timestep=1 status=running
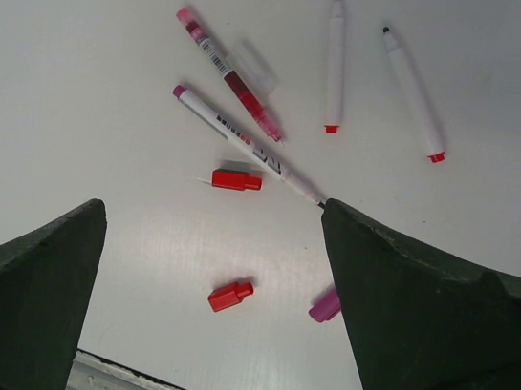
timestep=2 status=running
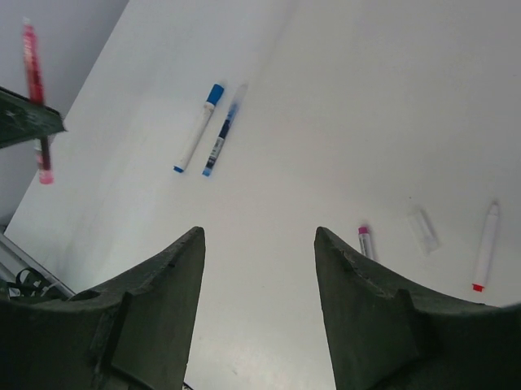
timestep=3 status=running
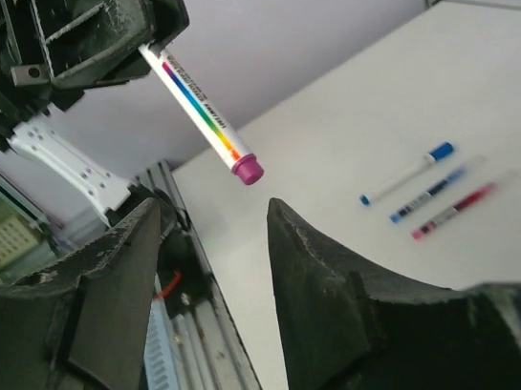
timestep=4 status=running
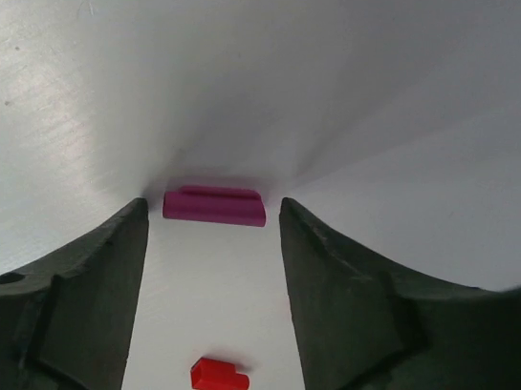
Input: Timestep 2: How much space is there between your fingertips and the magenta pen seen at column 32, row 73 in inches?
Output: around 8.0 inches
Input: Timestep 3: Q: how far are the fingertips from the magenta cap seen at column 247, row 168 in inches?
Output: around 0.9 inches
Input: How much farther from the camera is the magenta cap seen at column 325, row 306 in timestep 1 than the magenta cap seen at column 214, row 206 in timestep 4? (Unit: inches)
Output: 4.1 inches
